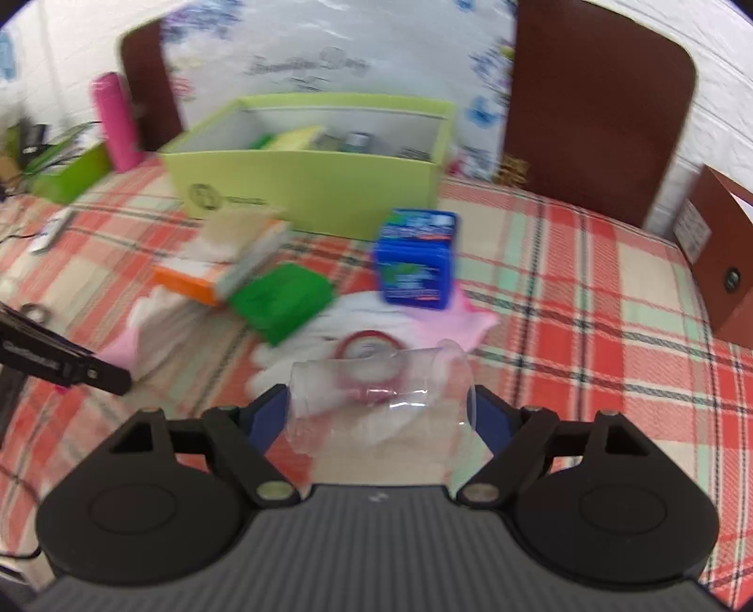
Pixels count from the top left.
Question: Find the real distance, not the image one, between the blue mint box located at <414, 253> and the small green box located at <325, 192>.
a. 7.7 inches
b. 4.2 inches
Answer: b. 4.2 inches

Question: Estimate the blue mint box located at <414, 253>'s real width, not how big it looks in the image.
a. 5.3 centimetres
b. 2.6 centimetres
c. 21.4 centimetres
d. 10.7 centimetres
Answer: a. 5.3 centimetres

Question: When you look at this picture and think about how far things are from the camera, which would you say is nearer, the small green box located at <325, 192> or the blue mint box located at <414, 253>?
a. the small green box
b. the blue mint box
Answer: b. the blue mint box

